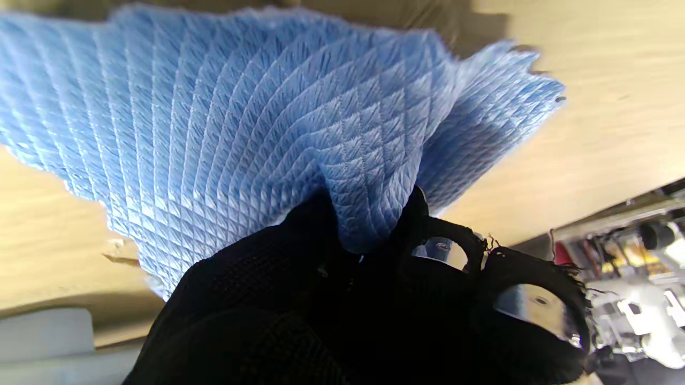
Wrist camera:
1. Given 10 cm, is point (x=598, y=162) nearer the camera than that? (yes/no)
no
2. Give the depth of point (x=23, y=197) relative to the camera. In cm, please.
The z-distance from the camera to point (x=23, y=197) is 7.5 cm.
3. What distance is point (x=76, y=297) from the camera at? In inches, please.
From the lens, point (x=76, y=297) is about 7.0 in away.
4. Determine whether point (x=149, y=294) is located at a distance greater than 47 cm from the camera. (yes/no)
no
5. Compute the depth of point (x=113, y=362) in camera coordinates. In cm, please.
Point (x=113, y=362) sits 19.3 cm from the camera.
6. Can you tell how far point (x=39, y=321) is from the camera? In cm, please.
Measured from the camera, point (x=39, y=321) is 18.0 cm away.
